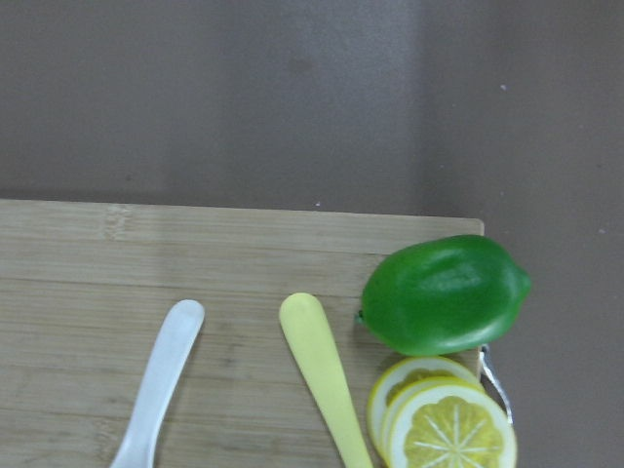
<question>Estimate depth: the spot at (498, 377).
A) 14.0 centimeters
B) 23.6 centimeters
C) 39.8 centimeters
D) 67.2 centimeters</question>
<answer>B</answer>
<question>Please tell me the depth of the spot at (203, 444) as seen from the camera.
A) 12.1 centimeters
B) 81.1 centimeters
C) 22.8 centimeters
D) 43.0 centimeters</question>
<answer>C</answer>
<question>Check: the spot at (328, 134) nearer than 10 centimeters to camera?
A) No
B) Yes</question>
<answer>A</answer>
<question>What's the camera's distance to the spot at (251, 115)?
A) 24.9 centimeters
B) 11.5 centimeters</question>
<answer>A</answer>
